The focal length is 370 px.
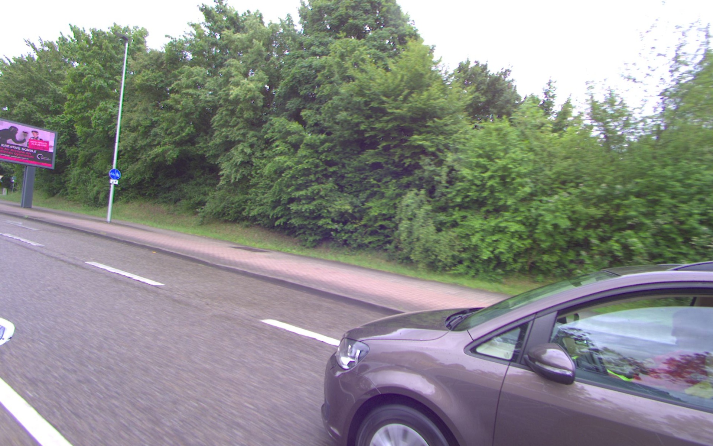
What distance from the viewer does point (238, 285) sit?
333 inches

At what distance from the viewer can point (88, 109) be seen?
2843 centimetres

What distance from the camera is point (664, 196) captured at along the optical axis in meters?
10.7

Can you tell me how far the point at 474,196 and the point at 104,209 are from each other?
98.6ft

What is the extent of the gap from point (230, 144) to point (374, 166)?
10105mm

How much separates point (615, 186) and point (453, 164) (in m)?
5.16

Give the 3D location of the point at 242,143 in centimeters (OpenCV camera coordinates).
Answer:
(-678, -505, 2152)

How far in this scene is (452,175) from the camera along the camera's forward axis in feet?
55.1

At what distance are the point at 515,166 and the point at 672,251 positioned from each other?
518 centimetres

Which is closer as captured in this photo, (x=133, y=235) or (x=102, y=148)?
(x=133, y=235)

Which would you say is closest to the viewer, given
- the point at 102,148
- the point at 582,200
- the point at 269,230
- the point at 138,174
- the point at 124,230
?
the point at 582,200

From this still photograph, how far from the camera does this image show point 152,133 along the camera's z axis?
23.0 m

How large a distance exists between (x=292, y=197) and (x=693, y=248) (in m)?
15.0

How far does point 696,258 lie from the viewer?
404 inches

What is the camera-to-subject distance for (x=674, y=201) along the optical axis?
10633 millimetres

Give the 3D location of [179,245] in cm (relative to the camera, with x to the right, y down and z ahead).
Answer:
(-711, 48, 1460)

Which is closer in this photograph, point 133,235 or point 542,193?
point 542,193

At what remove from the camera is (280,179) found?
64.0 ft

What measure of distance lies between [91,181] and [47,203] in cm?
900

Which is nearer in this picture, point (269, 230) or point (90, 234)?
point (90, 234)

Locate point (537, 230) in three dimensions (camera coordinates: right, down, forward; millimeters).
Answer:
(5980, -72, 12203)

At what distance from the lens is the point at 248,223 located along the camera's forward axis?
2240 cm

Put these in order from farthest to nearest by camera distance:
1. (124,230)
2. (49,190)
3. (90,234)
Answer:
(49,190), (124,230), (90,234)
